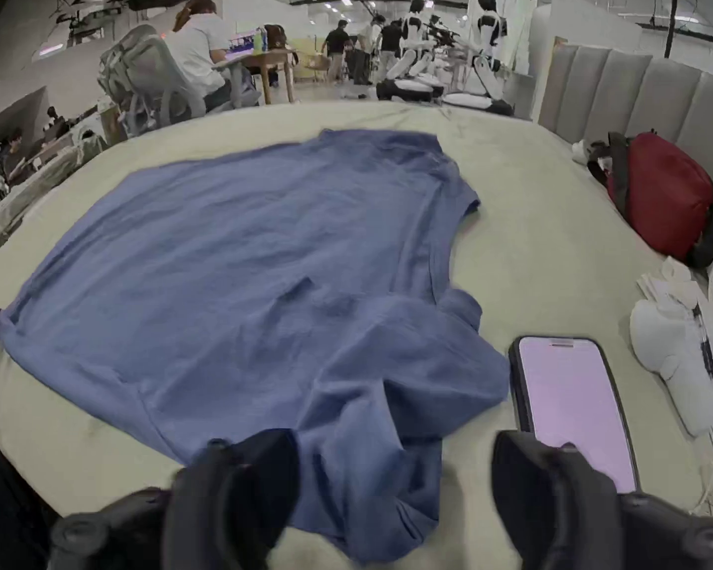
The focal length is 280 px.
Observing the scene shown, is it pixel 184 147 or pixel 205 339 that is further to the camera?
pixel 184 147

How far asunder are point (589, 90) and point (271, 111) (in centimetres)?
95.7

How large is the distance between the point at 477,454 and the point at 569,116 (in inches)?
37.56

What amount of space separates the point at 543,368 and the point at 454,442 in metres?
0.08

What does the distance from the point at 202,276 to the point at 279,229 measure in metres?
0.09

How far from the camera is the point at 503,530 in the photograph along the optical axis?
91 millimetres

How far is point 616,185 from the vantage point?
0.33 m

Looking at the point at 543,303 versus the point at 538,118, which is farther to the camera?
the point at 538,118

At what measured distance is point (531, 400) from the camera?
13.5 centimetres

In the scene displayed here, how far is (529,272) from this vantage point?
0.22m

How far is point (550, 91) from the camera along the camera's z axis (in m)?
0.67

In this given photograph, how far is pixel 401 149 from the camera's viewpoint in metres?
0.39

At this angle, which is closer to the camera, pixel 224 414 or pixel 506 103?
pixel 224 414

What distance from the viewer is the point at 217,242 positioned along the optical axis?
263mm

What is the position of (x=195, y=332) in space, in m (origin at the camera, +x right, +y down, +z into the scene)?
(-0.120, 0.032, 0.187)

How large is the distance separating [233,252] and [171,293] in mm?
68

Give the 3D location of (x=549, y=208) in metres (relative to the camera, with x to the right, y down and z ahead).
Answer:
(0.255, -0.110, 0.313)

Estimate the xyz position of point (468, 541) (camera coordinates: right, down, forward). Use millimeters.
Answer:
(49, 124, 91)

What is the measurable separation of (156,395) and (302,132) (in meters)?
0.56

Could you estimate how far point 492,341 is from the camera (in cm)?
17.4

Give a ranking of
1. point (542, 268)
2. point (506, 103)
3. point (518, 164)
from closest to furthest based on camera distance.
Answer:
1. point (542, 268)
2. point (518, 164)
3. point (506, 103)

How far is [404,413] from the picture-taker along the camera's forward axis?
12.2 cm

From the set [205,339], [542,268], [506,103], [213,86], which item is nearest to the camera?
[205,339]
